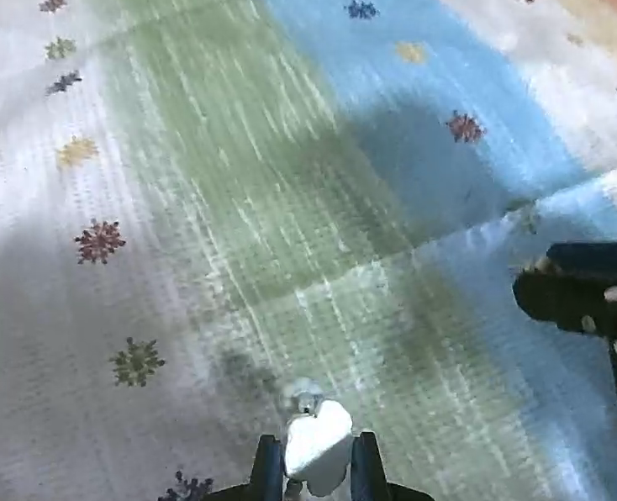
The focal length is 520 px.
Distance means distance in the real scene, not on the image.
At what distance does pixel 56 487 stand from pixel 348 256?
152mm

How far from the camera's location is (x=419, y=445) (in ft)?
0.60

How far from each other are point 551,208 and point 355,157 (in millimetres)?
103

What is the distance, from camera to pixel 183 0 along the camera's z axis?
0.32m

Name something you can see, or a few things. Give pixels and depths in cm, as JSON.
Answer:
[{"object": "white heart-shaped bead", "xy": [319, 440], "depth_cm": 11.7}, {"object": "striped cloth", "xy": [221, 150], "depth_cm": 24.8}]

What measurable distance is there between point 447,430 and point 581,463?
6.3 cm

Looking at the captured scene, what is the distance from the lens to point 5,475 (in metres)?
0.16

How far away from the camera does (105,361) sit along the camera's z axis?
18.9cm

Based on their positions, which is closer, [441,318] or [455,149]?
[441,318]

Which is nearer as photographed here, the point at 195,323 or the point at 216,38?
the point at 195,323

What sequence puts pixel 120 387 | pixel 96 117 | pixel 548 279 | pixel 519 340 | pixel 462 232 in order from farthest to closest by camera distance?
pixel 96 117 > pixel 462 232 > pixel 519 340 > pixel 120 387 > pixel 548 279

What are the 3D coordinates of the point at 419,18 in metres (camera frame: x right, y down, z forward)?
(0.074, -0.160, 0.321)

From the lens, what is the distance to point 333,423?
0.12 meters

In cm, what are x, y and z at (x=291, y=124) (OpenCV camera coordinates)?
(-0.9, -6.5, 26.0)

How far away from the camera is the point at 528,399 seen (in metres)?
0.19

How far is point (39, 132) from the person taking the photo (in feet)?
0.82

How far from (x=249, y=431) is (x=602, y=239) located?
19.8 cm

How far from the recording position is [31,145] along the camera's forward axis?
244mm
